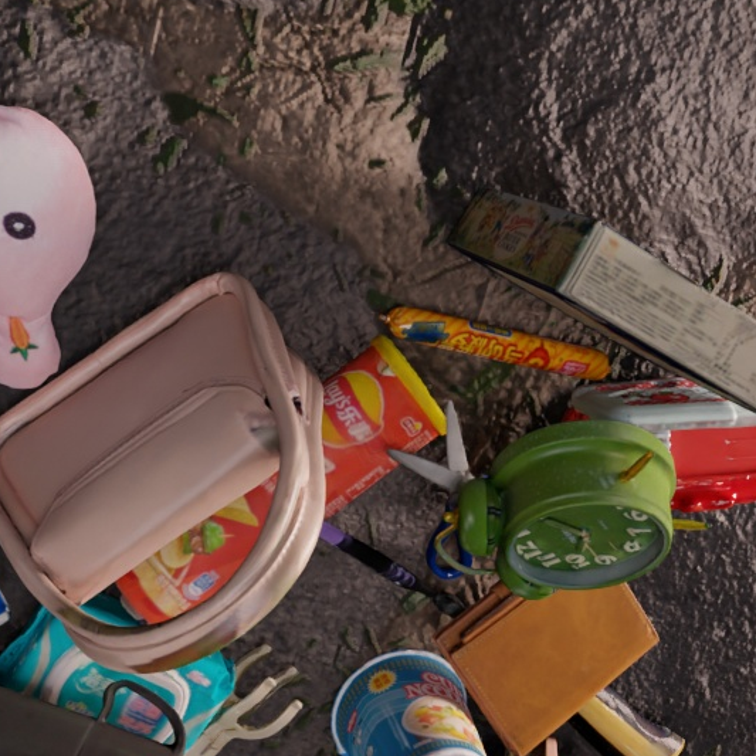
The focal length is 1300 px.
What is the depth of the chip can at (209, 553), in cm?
78.0
